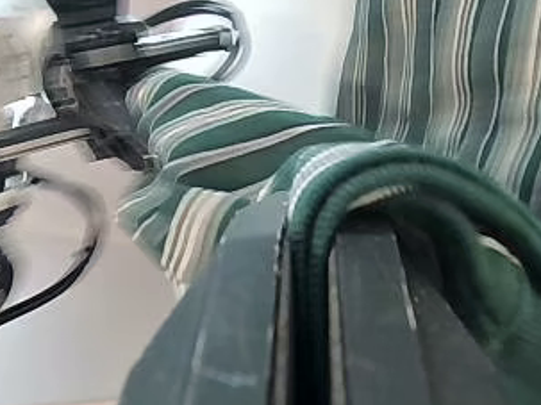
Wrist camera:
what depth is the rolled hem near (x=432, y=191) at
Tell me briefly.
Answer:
I'd say 8.0 centimetres.
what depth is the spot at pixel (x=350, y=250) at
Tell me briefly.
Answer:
I'd say 7.2 centimetres.
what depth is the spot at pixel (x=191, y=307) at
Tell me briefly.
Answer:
I'd say 6.6 centimetres.
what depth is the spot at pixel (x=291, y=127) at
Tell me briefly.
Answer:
I'd say 14.9 centimetres.
